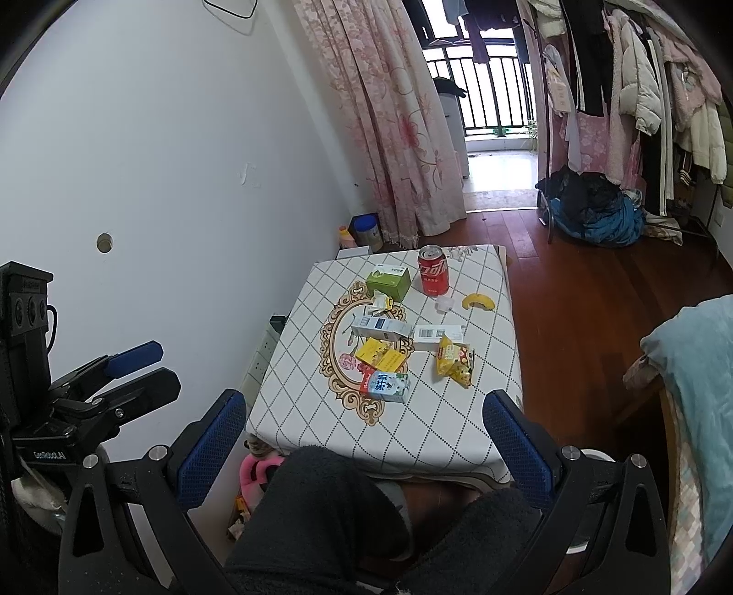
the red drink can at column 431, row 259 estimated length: 121mm.
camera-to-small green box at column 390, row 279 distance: 668mm.
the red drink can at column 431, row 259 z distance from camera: 594mm.
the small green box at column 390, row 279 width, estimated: 99mm.
